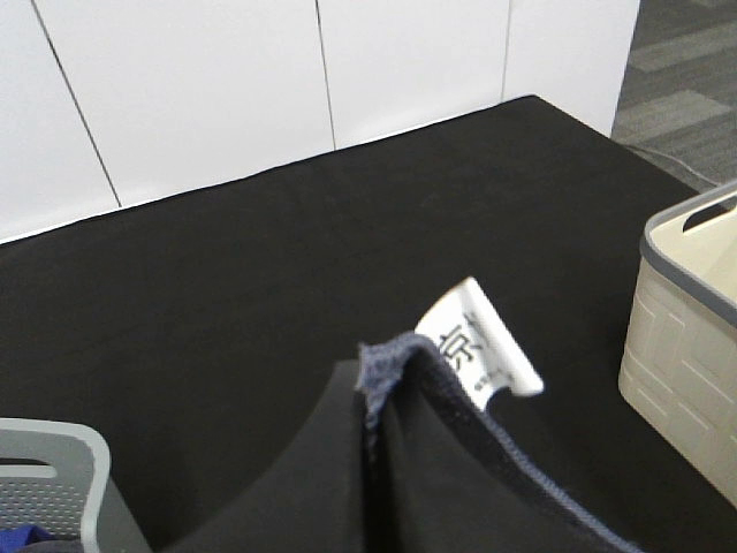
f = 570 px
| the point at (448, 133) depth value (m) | 1.089 |
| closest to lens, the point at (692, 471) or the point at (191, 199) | point at (692, 471) |
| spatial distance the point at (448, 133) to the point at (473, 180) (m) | 0.170 |
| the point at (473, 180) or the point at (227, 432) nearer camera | point at (227, 432) |
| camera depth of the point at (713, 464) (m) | 0.527 |
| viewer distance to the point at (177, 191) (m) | 1.015 |
